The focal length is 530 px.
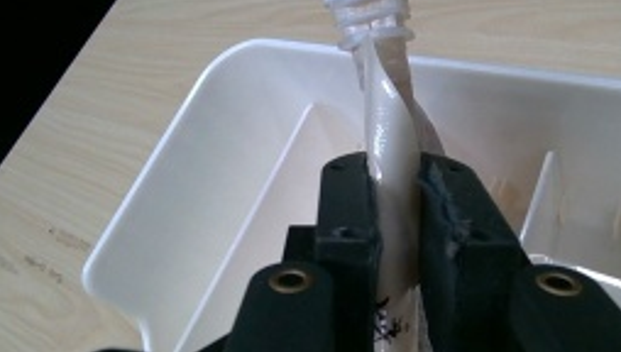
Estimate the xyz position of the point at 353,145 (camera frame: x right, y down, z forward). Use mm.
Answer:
(21, -15, 253)

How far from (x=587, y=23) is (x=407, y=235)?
0.23 meters

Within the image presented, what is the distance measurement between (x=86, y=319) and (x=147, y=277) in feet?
0.43

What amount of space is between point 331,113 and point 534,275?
179mm

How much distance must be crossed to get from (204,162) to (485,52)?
160 millimetres

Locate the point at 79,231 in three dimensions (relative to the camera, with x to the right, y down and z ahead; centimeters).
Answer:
(-15.8, 3.7, 37.3)

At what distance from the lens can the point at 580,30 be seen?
25.9cm

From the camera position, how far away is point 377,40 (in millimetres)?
95

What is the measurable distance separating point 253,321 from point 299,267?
0.041 feet

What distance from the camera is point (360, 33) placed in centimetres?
9.8

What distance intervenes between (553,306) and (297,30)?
0.32m

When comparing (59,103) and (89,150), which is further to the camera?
(59,103)

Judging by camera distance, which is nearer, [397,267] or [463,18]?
[397,267]

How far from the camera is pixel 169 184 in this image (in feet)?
0.75

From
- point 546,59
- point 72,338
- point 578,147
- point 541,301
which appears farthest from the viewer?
point 72,338

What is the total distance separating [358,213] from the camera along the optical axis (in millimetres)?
81

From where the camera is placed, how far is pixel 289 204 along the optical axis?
23.5 centimetres

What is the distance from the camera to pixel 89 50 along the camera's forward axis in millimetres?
486

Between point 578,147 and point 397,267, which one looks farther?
point 578,147

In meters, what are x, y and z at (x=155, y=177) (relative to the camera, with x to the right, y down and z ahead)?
(-0.064, 0.000, 0.224)

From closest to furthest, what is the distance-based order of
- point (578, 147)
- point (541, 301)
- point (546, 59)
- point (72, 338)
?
1. point (541, 301)
2. point (578, 147)
3. point (546, 59)
4. point (72, 338)

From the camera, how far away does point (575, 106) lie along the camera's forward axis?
15.8 cm

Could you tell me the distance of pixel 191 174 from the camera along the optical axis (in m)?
0.23
